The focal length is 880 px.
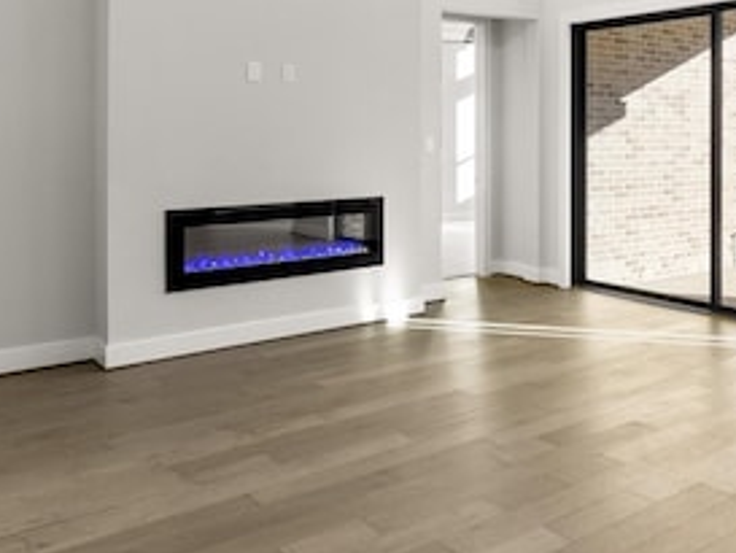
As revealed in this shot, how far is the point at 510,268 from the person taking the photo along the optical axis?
289 inches

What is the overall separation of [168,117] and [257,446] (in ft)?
6.93

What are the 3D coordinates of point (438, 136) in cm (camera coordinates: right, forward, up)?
(54, 670, 107)

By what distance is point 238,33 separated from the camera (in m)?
5.17

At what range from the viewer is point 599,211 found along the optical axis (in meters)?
6.75

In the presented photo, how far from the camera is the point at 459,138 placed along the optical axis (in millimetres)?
10388

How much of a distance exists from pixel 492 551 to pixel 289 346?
2.80 m

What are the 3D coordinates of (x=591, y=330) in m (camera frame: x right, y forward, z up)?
(1.38, 5.36, -0.34)

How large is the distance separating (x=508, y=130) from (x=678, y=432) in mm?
4142

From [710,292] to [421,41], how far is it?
2.70 metres

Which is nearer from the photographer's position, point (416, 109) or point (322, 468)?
point (322, 468)

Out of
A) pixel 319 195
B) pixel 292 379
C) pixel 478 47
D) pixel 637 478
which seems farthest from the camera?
pixel 478 47

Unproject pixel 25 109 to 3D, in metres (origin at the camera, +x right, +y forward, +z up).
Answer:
(-1.74, 5.04, 0.90)

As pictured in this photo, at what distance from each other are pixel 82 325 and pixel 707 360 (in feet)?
11.2

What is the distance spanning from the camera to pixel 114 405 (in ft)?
14.7

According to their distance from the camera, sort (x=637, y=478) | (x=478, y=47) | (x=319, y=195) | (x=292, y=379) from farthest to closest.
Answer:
(x=478, y=47)
(x=319, y=195)
(x=292, y=379)
(x=637, y=478)

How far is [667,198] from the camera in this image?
6454 millimetres

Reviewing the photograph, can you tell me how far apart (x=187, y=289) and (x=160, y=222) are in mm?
403

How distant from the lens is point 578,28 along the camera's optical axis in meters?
6.55

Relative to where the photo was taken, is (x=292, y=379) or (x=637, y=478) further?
(x=292, y=379)

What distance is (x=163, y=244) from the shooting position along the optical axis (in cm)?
517

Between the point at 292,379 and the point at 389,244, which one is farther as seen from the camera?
the point at 389,244

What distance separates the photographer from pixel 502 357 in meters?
4.86
